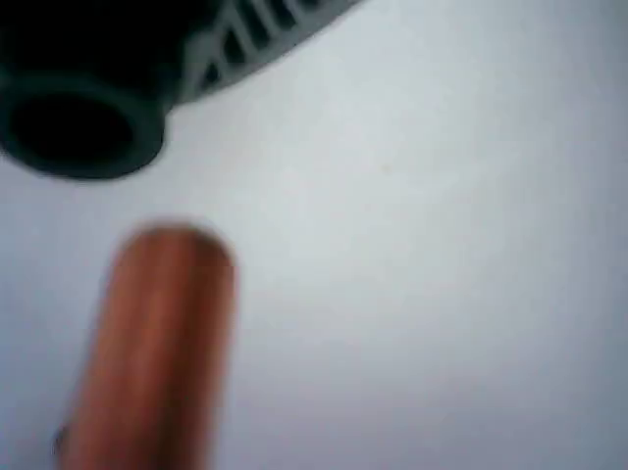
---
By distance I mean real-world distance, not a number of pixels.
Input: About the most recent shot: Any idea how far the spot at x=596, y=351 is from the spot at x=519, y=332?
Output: 33 mm.
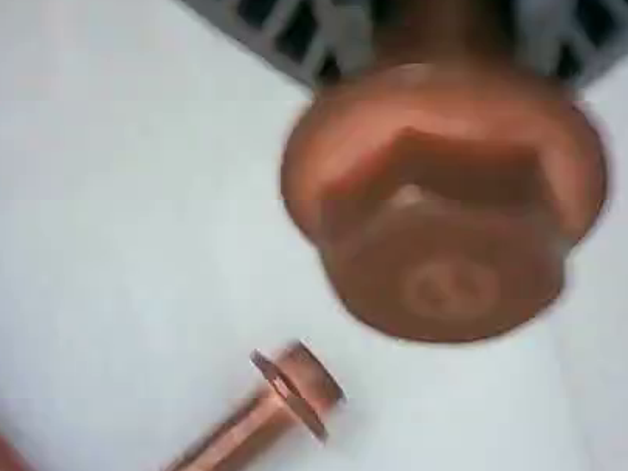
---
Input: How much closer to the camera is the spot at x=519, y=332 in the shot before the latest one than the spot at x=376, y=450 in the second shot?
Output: 105 mm.
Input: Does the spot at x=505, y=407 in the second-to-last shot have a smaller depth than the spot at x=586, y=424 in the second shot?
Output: Yep.
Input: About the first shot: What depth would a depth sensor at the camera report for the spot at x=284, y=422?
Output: 179 mm.
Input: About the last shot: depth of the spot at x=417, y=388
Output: 296 mm.
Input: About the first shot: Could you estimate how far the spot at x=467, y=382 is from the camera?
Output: 186 mm.
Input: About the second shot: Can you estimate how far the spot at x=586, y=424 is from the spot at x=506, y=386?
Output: 32 mm.
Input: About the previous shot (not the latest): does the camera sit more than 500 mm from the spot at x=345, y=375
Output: Nope.
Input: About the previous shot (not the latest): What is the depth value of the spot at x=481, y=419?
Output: 179 mm.
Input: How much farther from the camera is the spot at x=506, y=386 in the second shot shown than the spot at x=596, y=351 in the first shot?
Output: 98 mm.
